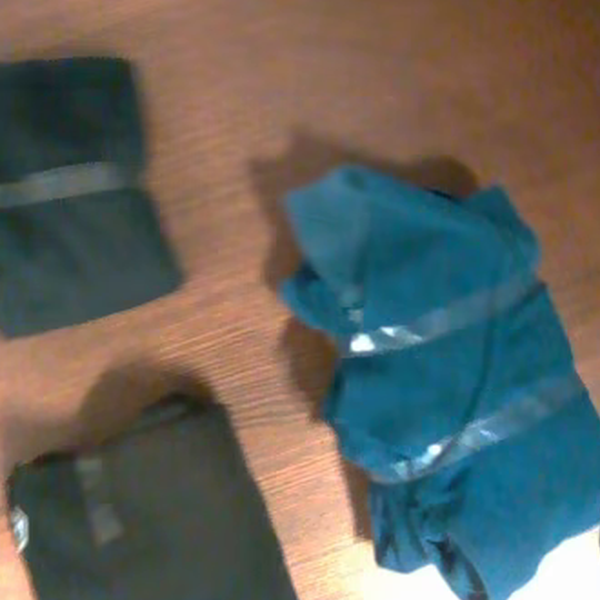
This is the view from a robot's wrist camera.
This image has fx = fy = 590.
- Could a parallel gripper set to 2 inches close around the teal garment located at (460, 410)? True or false?
- False
- The teal garment located at (460, 410), length end to end? Answer in inches.
- 8 inches
- How far off is the teal garment located at (460, 410) from whoever took this picture? Answer in inches.
- 12 inches
